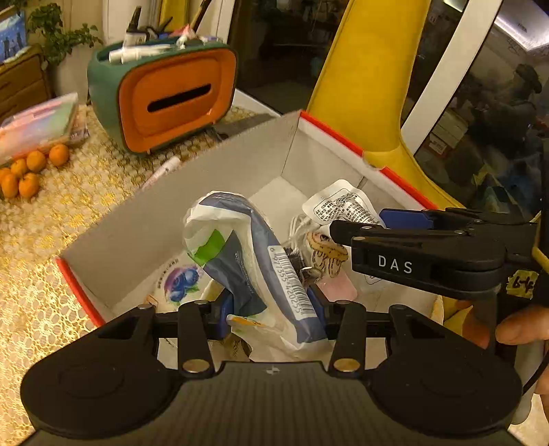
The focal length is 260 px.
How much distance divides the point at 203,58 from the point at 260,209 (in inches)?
8.24

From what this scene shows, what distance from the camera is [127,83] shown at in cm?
20.9

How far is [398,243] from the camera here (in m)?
0.118

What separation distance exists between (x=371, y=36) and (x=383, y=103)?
116mm

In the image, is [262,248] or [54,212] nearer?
[262,248]

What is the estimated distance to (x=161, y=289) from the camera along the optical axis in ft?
0.741

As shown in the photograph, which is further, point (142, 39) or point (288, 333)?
point (142, 39)

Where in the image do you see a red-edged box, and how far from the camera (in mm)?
(188, 177), 194 mm

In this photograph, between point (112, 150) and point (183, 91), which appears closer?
point (183, 91)

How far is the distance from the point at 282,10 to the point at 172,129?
1.911 meters

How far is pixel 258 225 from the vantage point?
0.117m

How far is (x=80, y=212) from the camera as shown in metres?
0.251

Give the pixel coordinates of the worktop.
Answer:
[51, 240]

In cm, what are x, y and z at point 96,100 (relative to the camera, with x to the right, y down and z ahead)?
(-23.8, -17.3, 25.7)

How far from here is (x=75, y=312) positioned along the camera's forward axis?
0.621 ft

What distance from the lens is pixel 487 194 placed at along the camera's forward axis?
0.977 meters

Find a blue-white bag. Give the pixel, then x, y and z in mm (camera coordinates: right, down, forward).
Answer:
(247,247), at (-11, 9, 119)

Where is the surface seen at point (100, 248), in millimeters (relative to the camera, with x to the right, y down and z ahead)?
(-120, 14, 151)

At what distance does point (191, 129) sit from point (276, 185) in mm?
149

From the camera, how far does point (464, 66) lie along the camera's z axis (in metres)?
0.503
